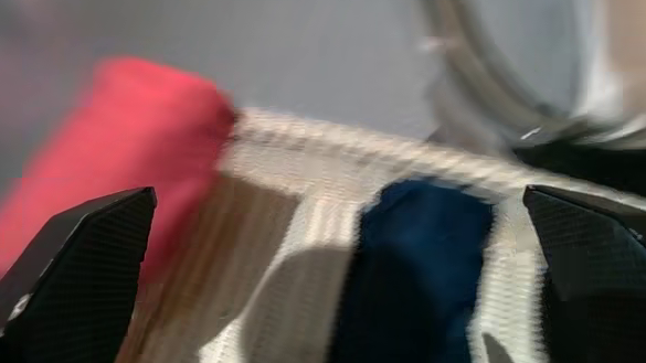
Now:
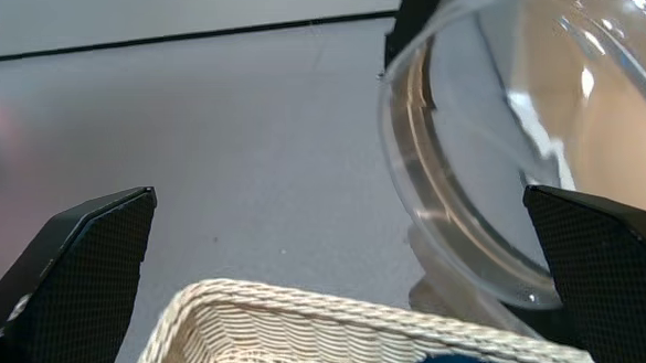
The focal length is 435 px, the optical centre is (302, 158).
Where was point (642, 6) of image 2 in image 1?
out of view
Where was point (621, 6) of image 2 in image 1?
out of view
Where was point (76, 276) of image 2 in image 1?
on the gripper
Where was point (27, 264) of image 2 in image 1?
on the gripper
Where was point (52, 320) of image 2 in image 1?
on the gripper
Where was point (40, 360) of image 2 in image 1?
on the gripper
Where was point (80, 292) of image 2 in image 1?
on the gripper
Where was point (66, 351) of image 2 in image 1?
on the gripper
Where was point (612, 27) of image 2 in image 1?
out of view
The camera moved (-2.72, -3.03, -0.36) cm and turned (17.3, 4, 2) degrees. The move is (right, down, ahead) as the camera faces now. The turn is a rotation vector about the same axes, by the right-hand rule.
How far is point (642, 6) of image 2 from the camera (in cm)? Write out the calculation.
Same point in image 1: out of view, so can't triangulate
Estimated depth ≈ 24.5 cm
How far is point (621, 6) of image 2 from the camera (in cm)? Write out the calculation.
Same point in image 1: out of view, so can't triangulate
Estimated depth ≈ 25.2 cm
